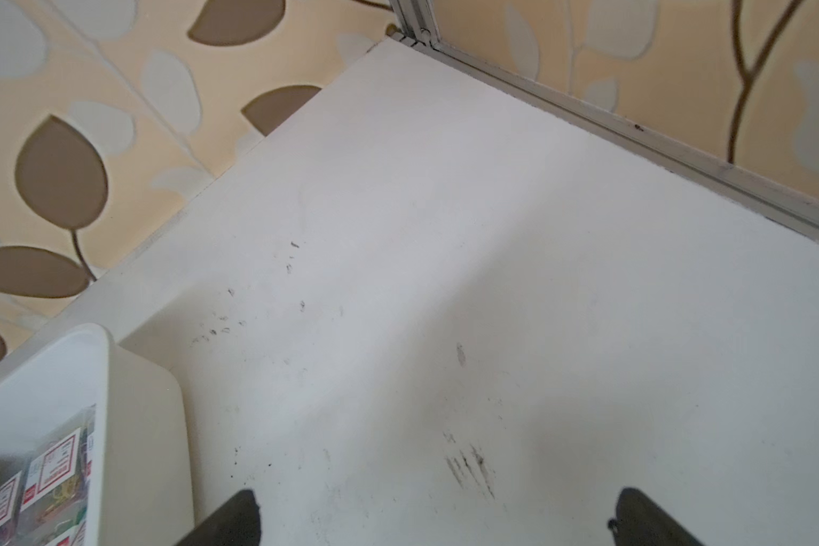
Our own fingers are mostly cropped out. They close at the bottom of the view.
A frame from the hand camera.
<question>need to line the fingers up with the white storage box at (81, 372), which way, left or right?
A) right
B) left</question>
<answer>B</answer>
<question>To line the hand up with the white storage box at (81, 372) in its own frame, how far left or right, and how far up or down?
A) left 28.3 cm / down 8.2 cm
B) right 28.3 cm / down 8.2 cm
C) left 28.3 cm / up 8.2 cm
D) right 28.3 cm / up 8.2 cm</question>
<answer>A</answer>
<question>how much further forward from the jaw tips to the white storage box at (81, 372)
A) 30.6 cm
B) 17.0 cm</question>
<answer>B</answer>
